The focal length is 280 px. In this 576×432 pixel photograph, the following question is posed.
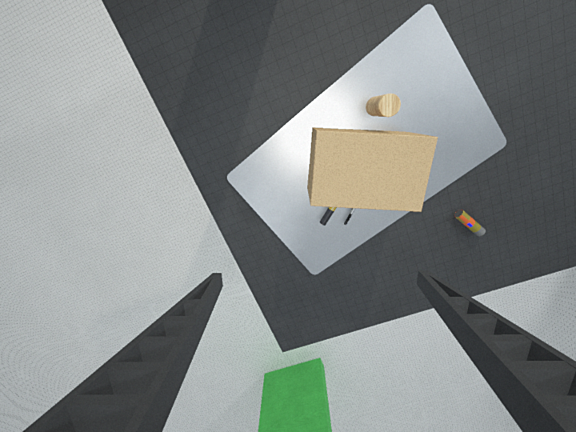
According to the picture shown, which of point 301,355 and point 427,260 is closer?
point 427,260

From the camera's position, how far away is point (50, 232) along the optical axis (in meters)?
1.408

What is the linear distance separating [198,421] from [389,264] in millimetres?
2018

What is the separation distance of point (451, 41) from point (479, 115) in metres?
0.102

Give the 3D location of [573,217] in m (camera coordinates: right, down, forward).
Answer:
(0.429, 0.002, 0.428)

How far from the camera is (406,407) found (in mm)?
1778

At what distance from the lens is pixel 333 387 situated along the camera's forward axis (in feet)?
5.679

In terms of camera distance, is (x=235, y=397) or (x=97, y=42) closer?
(x=97, y=42)

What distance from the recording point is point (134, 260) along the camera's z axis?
1453mm

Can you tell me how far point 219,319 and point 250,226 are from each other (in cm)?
129.9

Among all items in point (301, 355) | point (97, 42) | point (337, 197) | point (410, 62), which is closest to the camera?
point (337, 197)

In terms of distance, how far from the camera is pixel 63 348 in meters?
1.662

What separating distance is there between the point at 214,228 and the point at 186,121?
1.036 metres

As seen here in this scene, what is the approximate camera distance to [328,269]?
1.529 feet

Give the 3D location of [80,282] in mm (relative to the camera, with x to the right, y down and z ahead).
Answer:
(-1096, 349, 1504)

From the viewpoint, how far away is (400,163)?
318 mm

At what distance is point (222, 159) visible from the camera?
0.408 metres
